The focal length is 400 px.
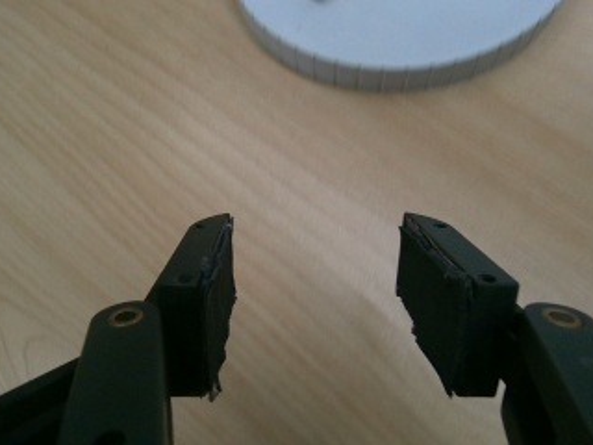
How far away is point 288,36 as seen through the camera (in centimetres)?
18.4

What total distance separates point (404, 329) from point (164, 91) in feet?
0.515

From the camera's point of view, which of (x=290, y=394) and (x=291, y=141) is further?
(x=291, y=141)

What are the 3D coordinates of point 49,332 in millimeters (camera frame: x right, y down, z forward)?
(-105, 47, 167)

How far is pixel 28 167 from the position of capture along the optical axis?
0.193 meters

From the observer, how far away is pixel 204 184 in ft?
0.591

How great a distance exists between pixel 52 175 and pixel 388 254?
0.530 ft

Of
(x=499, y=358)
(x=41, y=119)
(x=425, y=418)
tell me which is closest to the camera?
(x=499, y=358)

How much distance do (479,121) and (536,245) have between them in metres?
0.057

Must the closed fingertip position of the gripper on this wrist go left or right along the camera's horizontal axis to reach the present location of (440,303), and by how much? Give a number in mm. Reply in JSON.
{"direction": "right", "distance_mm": 23}

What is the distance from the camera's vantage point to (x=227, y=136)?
0.612ft

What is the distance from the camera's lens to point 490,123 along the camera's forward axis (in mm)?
175

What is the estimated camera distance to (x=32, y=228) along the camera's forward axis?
0.599 ft

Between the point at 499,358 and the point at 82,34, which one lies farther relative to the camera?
the point at 82,34

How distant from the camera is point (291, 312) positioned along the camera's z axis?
15.9cm

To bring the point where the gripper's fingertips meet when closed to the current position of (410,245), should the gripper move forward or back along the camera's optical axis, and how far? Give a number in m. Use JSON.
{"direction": "back", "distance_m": 0.018}

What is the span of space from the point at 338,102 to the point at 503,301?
0.135 metres

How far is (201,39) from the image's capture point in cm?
20.6

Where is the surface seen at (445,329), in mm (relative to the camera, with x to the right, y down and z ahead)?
(29, 21, 78)

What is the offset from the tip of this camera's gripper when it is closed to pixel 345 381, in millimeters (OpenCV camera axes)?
(13, 52, 37)

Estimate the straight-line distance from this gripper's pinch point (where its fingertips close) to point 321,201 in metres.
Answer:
0.062

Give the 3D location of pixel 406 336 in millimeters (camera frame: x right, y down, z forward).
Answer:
(41, 43, 152)

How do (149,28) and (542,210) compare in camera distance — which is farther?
(149,28)

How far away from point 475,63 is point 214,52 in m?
0.123

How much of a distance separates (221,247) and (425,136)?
0.123 meters

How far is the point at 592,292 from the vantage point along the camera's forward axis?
0.493ft

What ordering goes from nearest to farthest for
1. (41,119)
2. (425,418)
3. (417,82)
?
(425,418) → (417,82) → (41,119)
